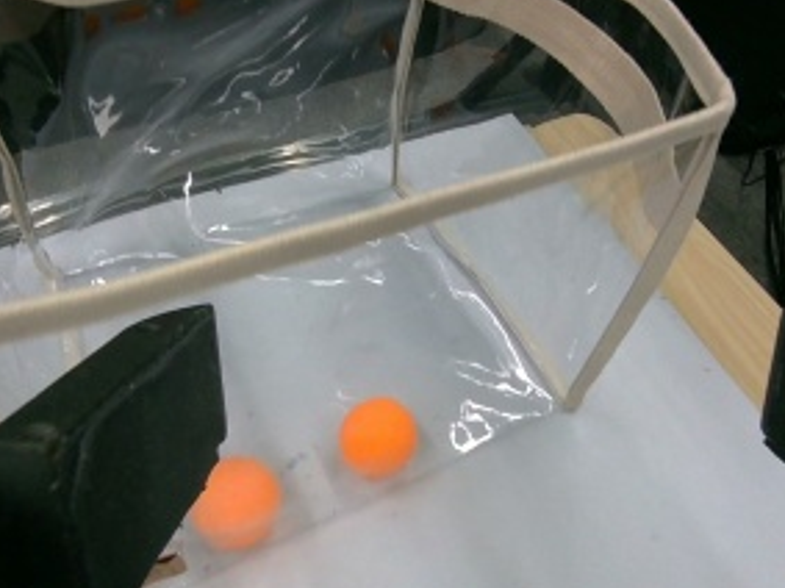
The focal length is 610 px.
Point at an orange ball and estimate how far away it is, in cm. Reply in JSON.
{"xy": [375, 436], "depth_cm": 30.2}
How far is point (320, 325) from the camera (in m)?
0.366
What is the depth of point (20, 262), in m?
0.364
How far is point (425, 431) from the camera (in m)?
0.337
